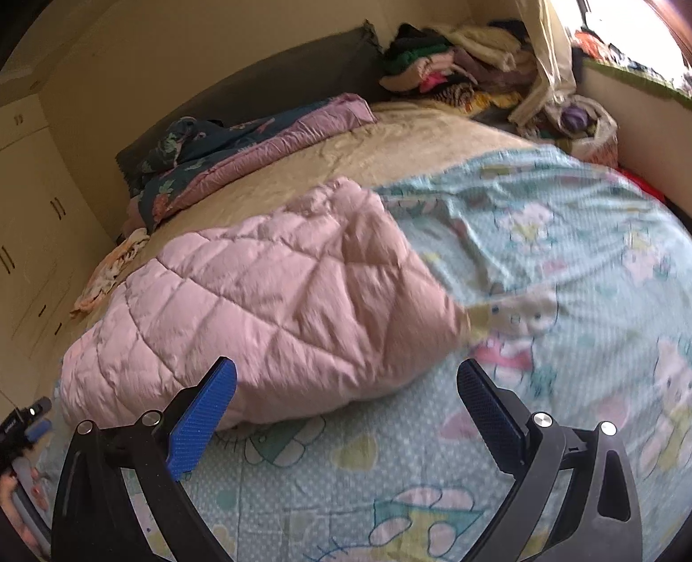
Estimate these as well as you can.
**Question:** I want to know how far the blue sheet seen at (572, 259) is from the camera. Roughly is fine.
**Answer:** I'd estimate 21 cm.

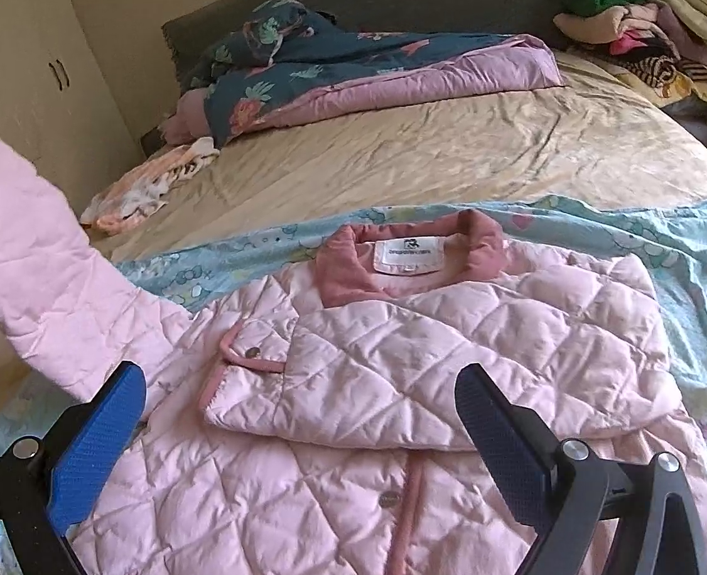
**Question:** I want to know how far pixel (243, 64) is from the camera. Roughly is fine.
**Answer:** I'd estimate 126 cm.

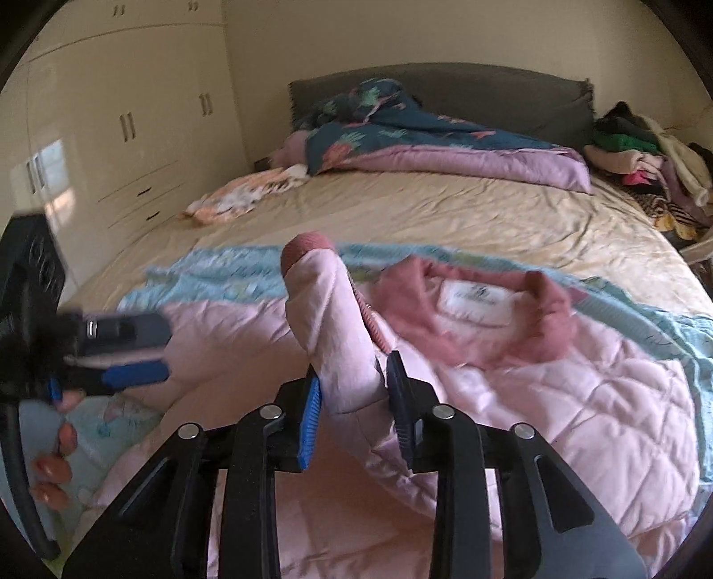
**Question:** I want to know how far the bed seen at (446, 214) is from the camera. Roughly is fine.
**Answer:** I'd estimate 59 cm.

